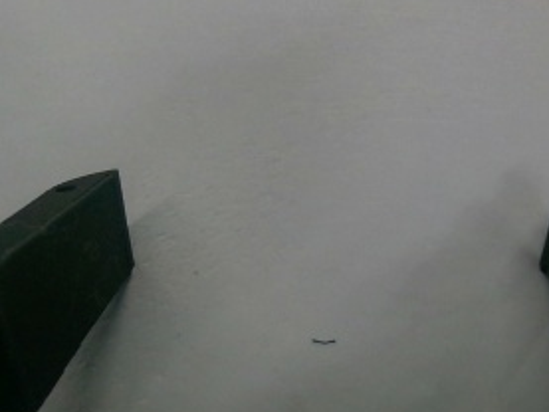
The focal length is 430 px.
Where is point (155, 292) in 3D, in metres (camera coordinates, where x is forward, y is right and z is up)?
(0.097, -0.026, -0.019)

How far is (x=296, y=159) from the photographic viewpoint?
10.8 cm

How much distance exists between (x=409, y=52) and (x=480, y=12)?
2.9 cm

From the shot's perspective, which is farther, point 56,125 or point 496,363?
point 56,125

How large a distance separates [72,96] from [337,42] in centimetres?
7.4

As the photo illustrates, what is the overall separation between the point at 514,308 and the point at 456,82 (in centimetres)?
6.2

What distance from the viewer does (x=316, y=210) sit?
0.335ft

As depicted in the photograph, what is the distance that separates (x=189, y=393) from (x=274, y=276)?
2.9cm

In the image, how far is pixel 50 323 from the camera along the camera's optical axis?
0.068m

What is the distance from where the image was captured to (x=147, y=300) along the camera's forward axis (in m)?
0.096

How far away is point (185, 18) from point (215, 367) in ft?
0.320

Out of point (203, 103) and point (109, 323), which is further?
point (203, 103)

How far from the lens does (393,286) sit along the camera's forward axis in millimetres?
94

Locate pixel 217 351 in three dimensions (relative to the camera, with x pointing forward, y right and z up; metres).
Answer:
(0.091, -0.012, -0.030)

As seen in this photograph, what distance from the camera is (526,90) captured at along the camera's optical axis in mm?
113

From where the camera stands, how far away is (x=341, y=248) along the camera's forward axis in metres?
0.098

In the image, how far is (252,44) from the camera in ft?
0.405

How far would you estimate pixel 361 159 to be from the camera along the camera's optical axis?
0.351ft

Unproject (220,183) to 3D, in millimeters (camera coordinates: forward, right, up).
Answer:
(106, -13, 6)

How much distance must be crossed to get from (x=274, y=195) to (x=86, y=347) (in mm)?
52

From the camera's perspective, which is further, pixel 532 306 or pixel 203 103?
pixel 203 103
